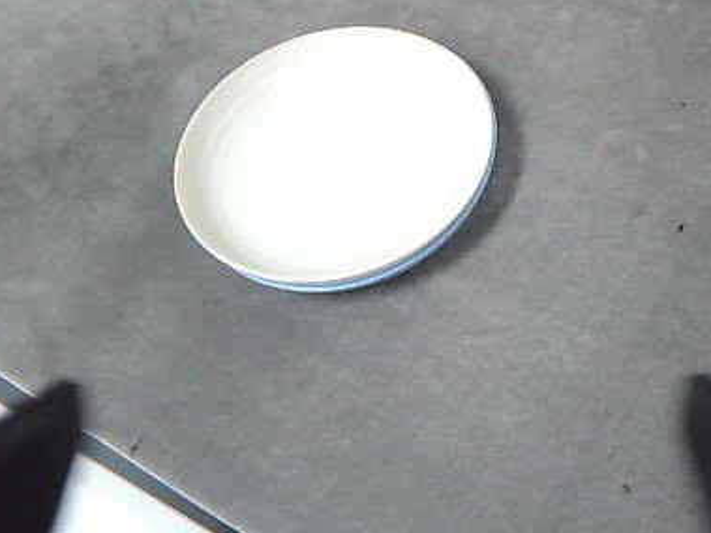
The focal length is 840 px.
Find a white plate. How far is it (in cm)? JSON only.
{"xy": [336, 156], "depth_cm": 54.8}
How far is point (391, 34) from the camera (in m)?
0.57
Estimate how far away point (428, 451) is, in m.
0.44
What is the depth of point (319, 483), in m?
0.44
